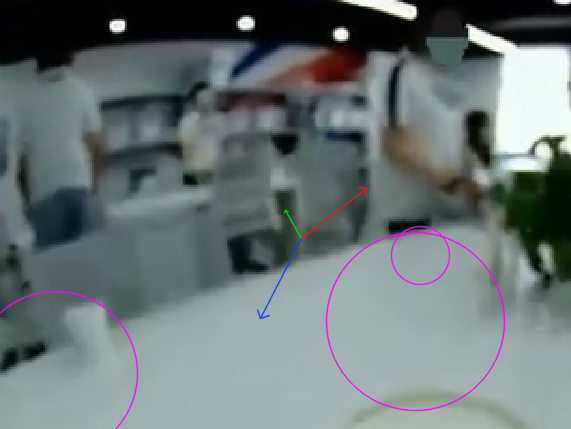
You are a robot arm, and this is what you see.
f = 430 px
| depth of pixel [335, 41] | 575 cm |
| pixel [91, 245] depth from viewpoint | 81 cm |
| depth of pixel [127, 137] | 458 cm |
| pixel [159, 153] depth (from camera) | 475 cm |
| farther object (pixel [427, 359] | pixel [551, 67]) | pixel [551, 67] |
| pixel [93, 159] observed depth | 206 cm |
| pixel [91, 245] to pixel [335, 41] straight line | 563 cm |
